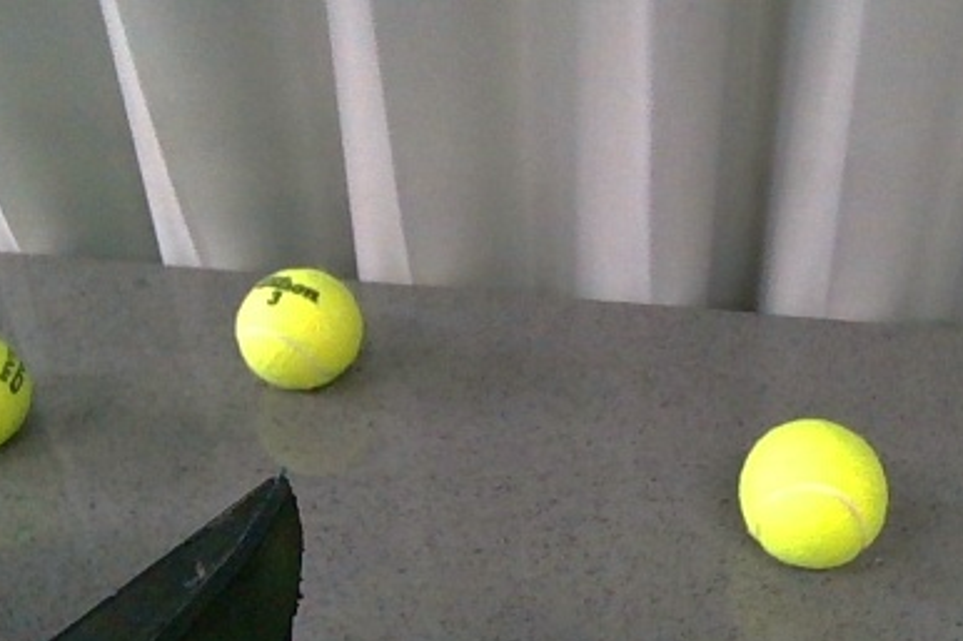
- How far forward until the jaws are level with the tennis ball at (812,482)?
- roughly 26.6 cm
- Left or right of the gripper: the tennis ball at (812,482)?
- right
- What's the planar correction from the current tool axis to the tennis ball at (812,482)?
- 7.8 cm to the right and 22.8 cm down
